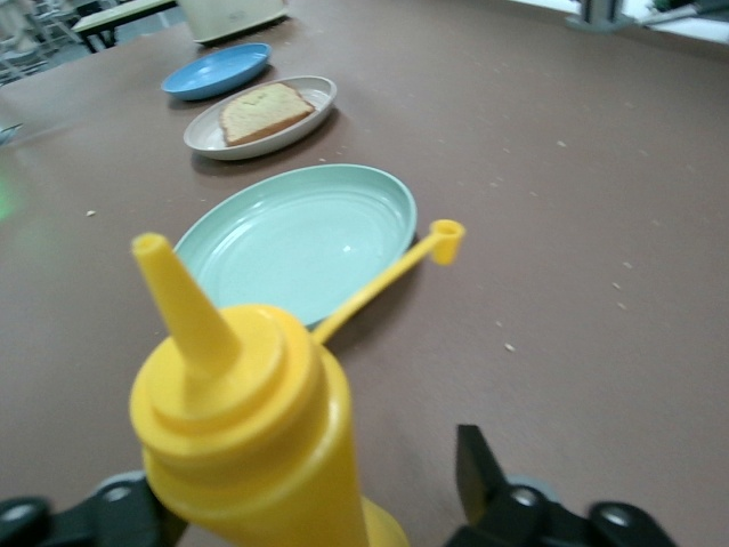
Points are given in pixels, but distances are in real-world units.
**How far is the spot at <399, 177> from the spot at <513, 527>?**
34.6 cm.

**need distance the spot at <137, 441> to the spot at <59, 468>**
5.0 cm.

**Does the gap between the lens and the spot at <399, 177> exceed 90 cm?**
No.

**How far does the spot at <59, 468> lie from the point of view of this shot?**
26.6 cm.

